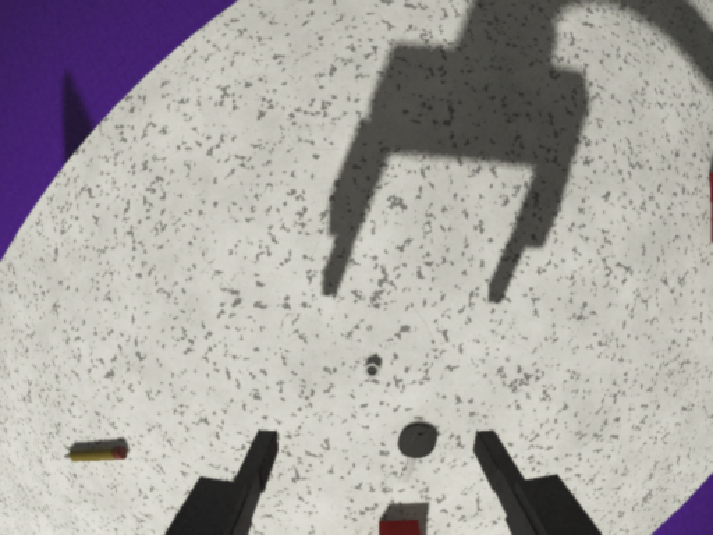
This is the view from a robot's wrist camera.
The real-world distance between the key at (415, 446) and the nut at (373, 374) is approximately six centimetres.
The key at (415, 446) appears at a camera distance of twenty-three centimetres.
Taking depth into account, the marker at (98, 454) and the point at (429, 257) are thirty-two centimetres apart.
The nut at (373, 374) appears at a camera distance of twenty-three centimetres.
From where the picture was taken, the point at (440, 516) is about twenty-four centimetres away.
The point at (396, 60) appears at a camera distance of twenty-two centimetres.
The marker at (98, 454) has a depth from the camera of twenty-four centimetres.
